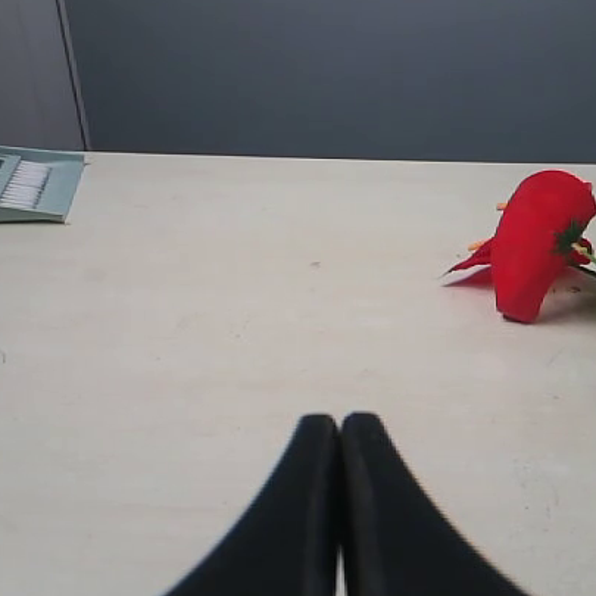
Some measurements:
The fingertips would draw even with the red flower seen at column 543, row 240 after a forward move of 0.319 meters.
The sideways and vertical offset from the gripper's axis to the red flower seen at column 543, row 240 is 0.128 meters to the right and 0.061 meters down.
